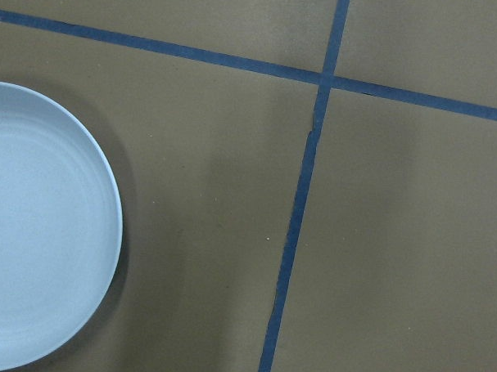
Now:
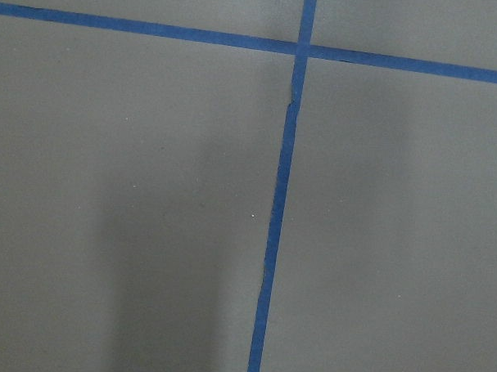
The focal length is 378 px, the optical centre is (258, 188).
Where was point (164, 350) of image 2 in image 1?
[171, 368]
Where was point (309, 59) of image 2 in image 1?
[332, 89]
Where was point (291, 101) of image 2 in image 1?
[312, 129]
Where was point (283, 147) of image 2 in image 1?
[302, 173]
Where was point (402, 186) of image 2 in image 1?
[417, 219]
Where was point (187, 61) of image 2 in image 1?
[213, 84]
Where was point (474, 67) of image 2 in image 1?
[492, 107]
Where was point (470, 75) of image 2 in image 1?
[488, 115]
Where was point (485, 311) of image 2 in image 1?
[494, 349]
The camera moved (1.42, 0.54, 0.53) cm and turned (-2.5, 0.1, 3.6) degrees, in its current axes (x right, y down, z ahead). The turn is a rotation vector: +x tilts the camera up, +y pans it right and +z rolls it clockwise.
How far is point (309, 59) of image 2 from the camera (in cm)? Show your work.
Match in image 1: (332, 89)
Lens distortion: small
Corrected for the turn = (332, 89) rotated by (2.5, -0.1, -3.6) degrees = (325, 67)
Parallax in x = 325 − 309 = 16 px
Pixels from centre = 325 − 258 = 67 px
Depth = (focal length × move right − pixels from centre × move ahead) / parallax = (378 × 1.42 − 67 × 0.53) / 16 = (536.76 − 35.51) / 16 = 501.25 / 16 = 31.3 cm
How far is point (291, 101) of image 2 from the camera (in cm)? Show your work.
Match in image 1: (312, 129)
Lens distortion: small
Corrected for the turn = (312, 129) rotated by (2.5, -0.1, -3.6) degrees = (307, 109)
Parallax in x = 307 − 291 = 16 px
Pixels from centre = 307 − 258 = 49 px
Depth = (focal length × move right − pixels from centre × move ahead) / parallax = (378 × 1.42 − 49 × 0.53) / 16 = (536.76 − 25.97) / 16 = 510.79 / 16 = 31.9 cm
